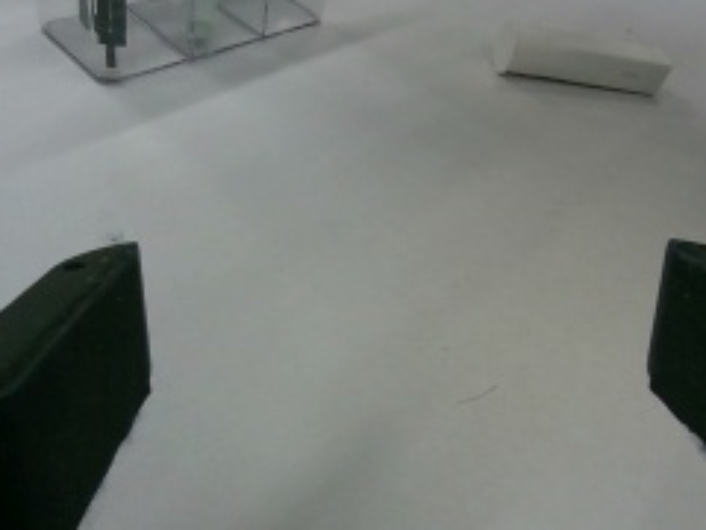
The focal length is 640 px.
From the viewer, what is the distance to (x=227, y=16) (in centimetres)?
28.0

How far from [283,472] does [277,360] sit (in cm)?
3.3

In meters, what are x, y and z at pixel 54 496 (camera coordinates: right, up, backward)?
(-0.033, -0.025, -0.071)

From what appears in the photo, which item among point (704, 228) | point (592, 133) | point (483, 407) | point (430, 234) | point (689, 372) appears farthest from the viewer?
point (592, 133)

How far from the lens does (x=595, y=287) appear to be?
0.230 meters

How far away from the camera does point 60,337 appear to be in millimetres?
72

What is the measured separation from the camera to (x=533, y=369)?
200mm

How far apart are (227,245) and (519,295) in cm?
10.0

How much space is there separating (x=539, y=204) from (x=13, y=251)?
192 mm

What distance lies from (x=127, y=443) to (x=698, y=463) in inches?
6.24

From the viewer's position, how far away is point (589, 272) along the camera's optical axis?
0.236 m

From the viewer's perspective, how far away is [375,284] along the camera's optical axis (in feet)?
0.698

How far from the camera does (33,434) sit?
6.6 cm

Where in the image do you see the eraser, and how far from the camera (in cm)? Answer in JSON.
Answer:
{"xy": [583, 60], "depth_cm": 31.9}

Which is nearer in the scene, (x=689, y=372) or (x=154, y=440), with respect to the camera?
(x=689, y=372)

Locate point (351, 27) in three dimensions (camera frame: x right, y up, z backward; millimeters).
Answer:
(-1, 126, -334)

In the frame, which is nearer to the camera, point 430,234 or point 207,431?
point 207,431

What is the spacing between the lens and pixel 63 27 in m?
0.264
